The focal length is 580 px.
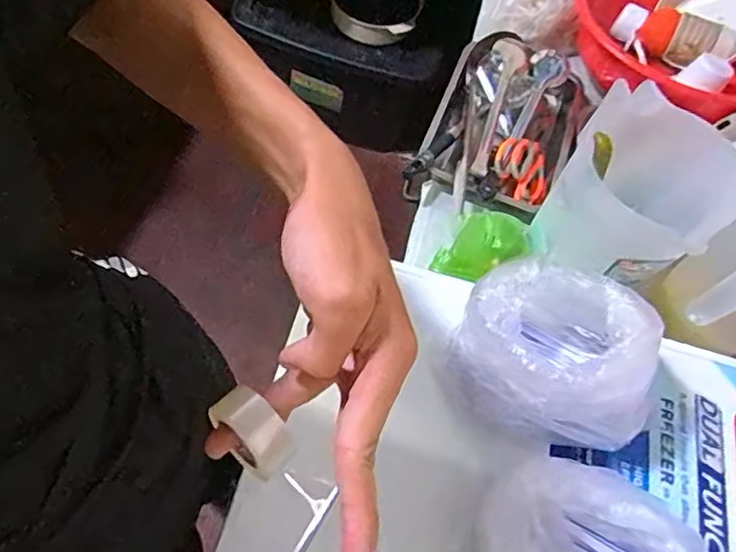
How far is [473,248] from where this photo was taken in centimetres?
66.4

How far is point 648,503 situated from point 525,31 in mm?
793

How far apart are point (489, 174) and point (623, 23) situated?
0.48 meters

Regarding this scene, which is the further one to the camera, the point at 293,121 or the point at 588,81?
the point at 588,81

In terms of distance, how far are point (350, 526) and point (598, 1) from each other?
108.8 cm

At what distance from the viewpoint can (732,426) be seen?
0.61 meters

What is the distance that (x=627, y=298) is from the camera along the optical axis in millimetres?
532

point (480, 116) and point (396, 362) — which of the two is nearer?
point (396, 362)

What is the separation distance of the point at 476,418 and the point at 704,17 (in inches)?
36.14

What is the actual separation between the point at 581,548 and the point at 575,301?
8.31 inches

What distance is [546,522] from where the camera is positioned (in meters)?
0.47

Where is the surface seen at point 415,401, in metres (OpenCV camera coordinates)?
(0.046, 0.122, 0.582)

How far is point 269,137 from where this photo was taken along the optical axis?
11.90 inches

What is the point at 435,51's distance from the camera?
1438 mm

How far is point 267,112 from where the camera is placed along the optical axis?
0.988 ft

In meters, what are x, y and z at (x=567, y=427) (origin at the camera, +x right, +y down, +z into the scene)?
(0.179, 0.136, 0.549)

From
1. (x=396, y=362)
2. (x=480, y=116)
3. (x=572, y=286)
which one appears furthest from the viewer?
(x=480, y=116)

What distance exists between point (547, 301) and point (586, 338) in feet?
0.17

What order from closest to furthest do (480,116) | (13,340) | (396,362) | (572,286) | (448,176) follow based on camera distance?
1. (396,362)
2. (13,340)
3. (572,286)
4. (448,176)
5. (480,116)

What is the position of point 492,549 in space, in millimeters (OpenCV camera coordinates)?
(96, 214, 480)

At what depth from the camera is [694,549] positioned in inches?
19.01

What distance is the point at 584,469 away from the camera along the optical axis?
0.51m

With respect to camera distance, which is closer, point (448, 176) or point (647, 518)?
point (647, 518)
